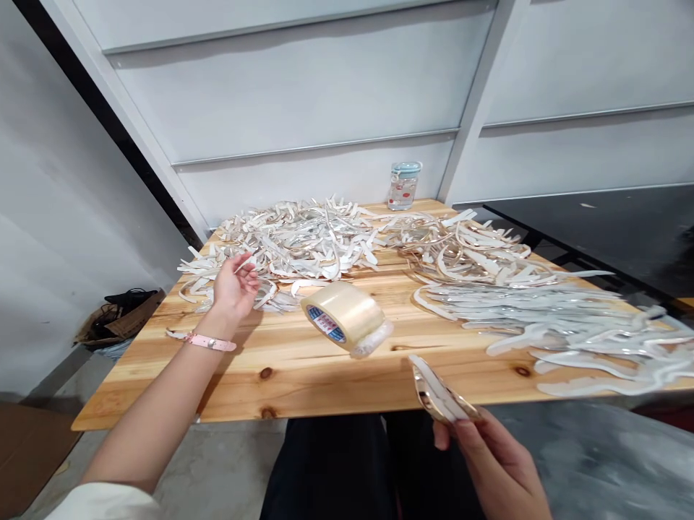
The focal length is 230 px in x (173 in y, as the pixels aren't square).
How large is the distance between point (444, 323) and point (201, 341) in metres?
0.343

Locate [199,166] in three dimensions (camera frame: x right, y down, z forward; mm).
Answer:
(-466, -399, 651)

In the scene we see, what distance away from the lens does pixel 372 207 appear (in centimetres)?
85.5

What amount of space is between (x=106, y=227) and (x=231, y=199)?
777mm

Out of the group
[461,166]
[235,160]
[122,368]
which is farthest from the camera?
[461,166]

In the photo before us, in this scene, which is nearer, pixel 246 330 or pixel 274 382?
pixel 274 382

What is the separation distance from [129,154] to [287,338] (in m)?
1.478

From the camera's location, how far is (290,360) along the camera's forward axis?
1.015 ft

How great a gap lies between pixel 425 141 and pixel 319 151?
12.74 inches

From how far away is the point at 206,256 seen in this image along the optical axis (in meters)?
0.541

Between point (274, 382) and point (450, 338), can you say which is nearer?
point (274, 382)

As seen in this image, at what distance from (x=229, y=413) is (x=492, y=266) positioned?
0.480 meters

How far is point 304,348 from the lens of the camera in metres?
0.327

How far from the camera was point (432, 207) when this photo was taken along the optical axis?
85.1 cm

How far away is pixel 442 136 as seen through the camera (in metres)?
0.741

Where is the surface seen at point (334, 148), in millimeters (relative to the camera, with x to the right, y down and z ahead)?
(-46, -465, 720)

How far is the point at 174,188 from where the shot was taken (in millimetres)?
625

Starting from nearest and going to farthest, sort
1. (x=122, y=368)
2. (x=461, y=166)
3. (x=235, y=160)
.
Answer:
(x=122, y=368), (x=235, y=160), (x=461, y=166)

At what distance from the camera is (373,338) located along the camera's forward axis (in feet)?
0.916

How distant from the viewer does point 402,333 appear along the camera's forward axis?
359 millimetres

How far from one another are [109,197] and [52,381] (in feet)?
3.981

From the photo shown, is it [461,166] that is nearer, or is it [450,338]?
[450,338]

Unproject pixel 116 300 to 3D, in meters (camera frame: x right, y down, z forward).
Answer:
(-1.241, 0.295, 1.024)
